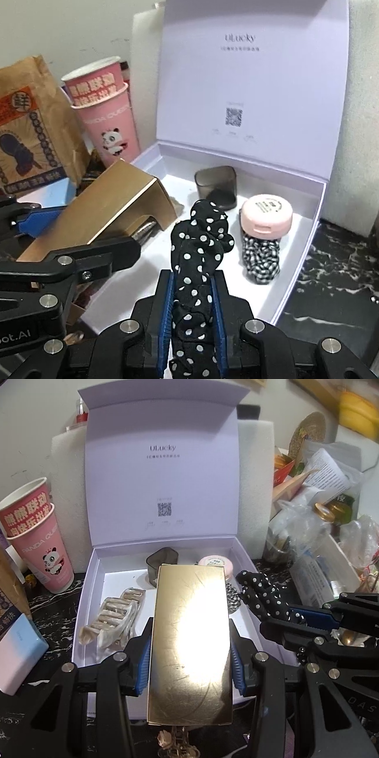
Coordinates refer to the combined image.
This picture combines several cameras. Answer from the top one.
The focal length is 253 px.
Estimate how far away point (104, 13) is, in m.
0.422
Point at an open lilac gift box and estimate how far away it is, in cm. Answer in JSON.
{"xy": [288, 257], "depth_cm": 23.5}
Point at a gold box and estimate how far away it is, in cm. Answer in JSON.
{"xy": [115, 210], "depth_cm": 13.2}
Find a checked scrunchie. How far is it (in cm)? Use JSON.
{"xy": [260, 259], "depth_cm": 21.7}
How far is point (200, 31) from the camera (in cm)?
23.7
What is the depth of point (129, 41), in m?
0.465
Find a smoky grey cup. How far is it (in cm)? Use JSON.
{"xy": [217, 185], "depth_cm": 26.9}
